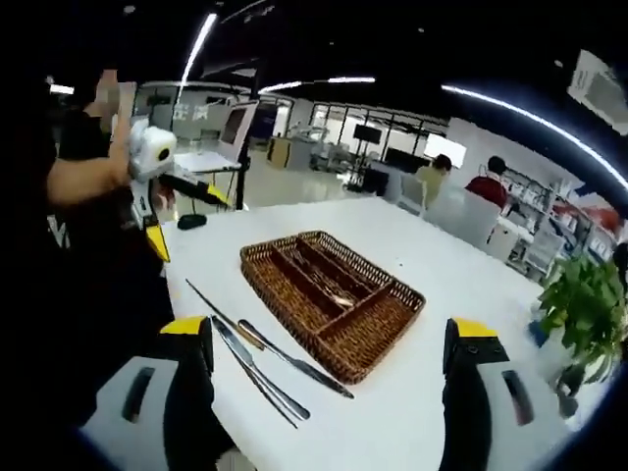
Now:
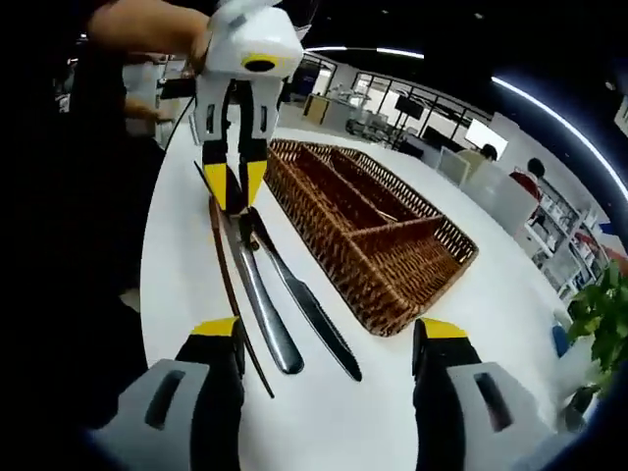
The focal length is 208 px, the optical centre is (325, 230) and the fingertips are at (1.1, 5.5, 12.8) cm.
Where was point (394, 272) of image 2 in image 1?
[356, 340]
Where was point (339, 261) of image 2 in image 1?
[314, 346]
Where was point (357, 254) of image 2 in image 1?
[323, 345]
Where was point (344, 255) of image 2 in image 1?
[317, 344]
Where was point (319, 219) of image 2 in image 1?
[296, 322]
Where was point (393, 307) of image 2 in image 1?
[350, 371]
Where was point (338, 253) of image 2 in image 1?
[312, 343]
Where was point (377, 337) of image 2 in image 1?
[348, 386]
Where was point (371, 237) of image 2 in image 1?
[333, 325]
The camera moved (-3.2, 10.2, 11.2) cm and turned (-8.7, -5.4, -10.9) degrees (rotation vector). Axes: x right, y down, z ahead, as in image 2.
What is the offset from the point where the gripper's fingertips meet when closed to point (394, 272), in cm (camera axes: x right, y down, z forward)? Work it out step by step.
In image 1: (356, 340)
Lens distortion: too large to triangulate
Estimated depth ~ 24.3 cm
Right of the camera ~ 8.6 cm
Down from the camera ~ 5.2 cm
From the fingertips = (right, down, depth) - fingertips = (8.6, 5.2, 24.3) - (1.1, 5.5, 12.8) = (7.5, -0.3, 11.5) cm
Between the fingers? no
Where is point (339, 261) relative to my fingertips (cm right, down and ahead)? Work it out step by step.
In image 1: (314, 346)
Lens distortion: too large to triangulate
Estimated depth ~ 19.6 cm
Right of the camera = (x - centre x) * depth / focal length = (339 - 325) * 19.6 / 208 = 1.3 cm
Down from the camera = (y - centre y) * depth / focal length = (261 - 230) * 19.6 / 208 = 2.9 cm
From the fingertips = (right, down, depth) - fingertips = (1.3, 2.9, 19.6) - (1.1, 5.5, 12.8) = (0.2, -2.6, 6.8) cm
Between the fingers? no
